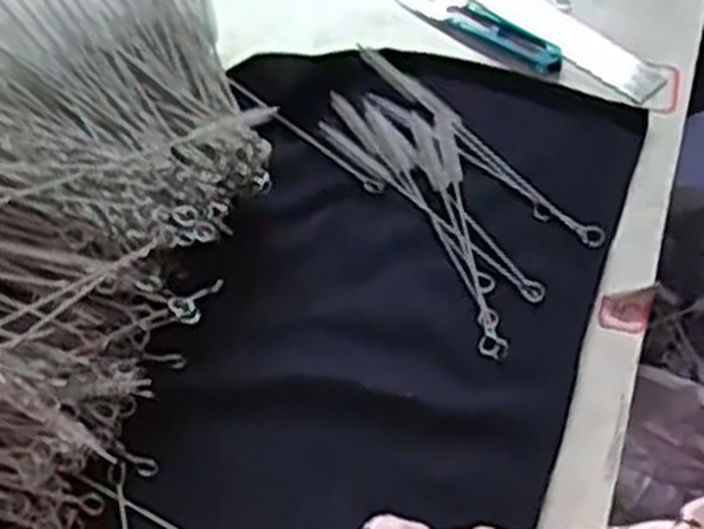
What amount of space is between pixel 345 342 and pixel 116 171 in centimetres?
13.4

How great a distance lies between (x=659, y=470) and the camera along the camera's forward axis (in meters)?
0.795

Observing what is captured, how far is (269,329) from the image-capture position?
546 mm

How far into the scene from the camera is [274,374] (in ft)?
1.739

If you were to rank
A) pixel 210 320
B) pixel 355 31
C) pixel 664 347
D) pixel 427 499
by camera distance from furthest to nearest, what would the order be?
pixel 664 347 > pixel 355 31 > pixel 210 320 > pixel 427 499

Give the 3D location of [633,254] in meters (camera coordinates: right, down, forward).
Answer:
(0.145, -0.006, 0.559)

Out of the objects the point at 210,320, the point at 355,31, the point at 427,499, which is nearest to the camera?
the point at 427,499

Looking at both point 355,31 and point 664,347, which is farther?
point 664,347

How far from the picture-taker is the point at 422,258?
22.37 inches

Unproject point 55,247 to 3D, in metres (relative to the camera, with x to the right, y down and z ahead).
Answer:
(-0.130, -0.007, 0.495)

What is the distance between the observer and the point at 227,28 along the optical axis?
67.1 centimetres

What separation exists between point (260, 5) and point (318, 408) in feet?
0.935

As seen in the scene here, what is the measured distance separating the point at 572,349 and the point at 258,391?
155 millimetres

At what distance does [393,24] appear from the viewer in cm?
68.5

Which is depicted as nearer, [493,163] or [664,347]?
[493,163]

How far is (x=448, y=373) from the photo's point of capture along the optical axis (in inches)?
20.66

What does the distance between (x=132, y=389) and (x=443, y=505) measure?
149 mm

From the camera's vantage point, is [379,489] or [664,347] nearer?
[379,489]

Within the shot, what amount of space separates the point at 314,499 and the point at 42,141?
0.669 ft

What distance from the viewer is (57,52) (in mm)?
562

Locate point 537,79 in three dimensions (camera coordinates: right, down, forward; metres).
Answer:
(0.108, -0.106, 0.639)

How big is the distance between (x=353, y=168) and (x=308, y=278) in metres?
0.080

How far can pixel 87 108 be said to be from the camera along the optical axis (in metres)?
0.546
